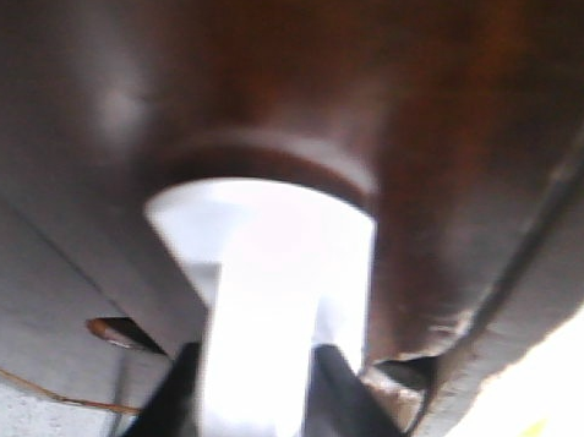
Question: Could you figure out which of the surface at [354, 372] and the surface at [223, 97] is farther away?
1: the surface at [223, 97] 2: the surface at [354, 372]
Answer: 2

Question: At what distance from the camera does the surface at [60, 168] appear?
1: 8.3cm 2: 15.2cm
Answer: 1

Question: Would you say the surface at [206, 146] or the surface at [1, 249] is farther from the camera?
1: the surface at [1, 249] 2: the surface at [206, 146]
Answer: 1

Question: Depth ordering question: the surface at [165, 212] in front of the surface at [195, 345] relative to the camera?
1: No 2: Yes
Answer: 2

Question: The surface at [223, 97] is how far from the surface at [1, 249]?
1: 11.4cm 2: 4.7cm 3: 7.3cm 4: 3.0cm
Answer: 3

